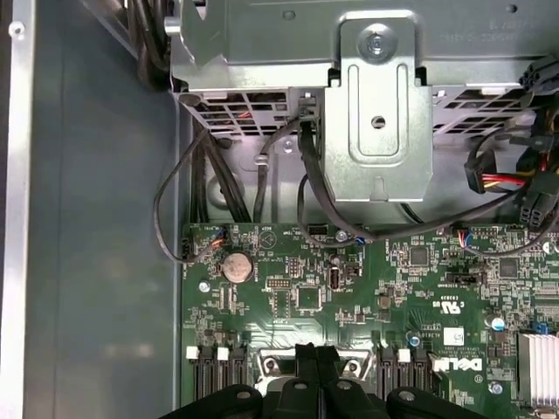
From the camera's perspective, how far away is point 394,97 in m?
0.155

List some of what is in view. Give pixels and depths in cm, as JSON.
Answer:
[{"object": "metal drive cage", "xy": [377, 105], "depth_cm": 15.5}]

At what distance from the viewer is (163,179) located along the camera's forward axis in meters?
0.215

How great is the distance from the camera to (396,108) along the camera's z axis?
0.154 m

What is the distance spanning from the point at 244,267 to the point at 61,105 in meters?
0.145

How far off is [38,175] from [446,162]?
0.789 feet

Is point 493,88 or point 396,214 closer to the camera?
point 493,88

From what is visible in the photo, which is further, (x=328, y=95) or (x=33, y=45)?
(x=328, y=95)

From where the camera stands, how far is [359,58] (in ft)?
0.512

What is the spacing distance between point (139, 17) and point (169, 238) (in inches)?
5.06

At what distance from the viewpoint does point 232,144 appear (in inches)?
10.22

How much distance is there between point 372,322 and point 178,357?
135mm

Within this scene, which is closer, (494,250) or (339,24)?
(339,24)

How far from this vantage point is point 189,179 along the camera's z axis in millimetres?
258

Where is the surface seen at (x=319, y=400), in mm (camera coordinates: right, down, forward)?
(12, 56, 103)

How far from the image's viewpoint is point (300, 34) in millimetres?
158

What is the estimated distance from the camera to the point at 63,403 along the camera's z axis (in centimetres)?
12.3

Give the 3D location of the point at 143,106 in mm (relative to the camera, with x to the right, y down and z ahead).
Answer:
(-74, -59, 187)
